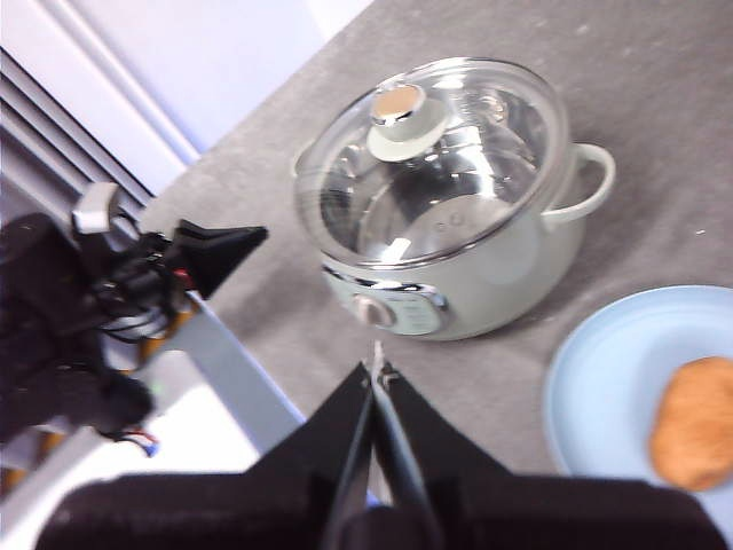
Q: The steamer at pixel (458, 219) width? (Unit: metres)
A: Around 0.241 m.
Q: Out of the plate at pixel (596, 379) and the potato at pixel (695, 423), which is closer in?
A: The potato.
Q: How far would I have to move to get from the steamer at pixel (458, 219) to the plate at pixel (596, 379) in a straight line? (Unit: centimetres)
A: Around 21.1 cm.
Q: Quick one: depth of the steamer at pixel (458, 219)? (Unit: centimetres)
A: Around 54.1 cm.
